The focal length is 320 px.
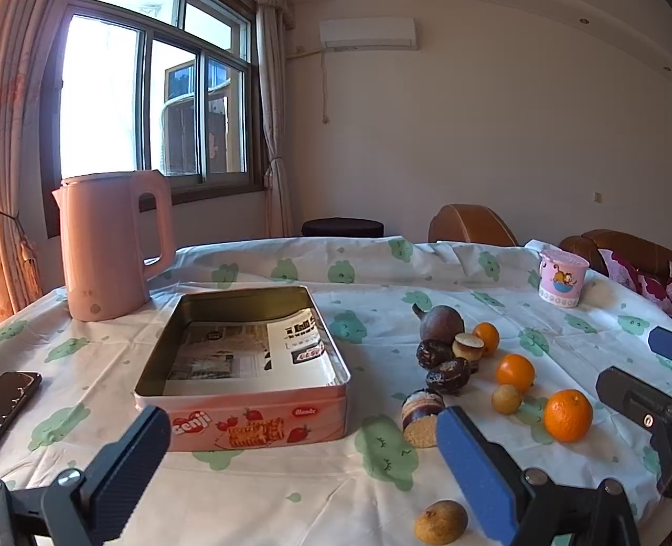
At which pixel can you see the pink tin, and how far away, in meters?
(242, 426), 0.182 meters

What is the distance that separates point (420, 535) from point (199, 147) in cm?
206.6

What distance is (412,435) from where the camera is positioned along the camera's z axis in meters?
0.192

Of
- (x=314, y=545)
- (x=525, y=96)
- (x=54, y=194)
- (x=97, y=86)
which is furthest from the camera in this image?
(x=525, y=96)

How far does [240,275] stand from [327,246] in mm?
155

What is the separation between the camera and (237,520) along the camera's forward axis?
132 millimetres

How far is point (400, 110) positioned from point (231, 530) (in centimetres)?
275.6

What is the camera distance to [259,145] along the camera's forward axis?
2.332 meters

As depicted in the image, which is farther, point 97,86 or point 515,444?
point 97,86

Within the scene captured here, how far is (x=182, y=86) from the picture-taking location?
1.541m

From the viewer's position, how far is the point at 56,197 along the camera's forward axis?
1.082 ft

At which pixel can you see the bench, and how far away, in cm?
[259, 536], 12.4 cm

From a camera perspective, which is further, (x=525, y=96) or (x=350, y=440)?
(x=525, y=96)

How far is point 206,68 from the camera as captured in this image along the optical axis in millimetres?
1618

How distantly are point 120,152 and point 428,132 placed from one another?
7.166 ft

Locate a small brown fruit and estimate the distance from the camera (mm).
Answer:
(440, 521), 119 mm

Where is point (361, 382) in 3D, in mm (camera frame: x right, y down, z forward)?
(23, 95, 269)

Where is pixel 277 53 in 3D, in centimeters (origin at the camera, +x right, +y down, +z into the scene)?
(-40.4, -178.3, 210.9)

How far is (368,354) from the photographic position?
1.036 feet

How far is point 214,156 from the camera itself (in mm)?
1961
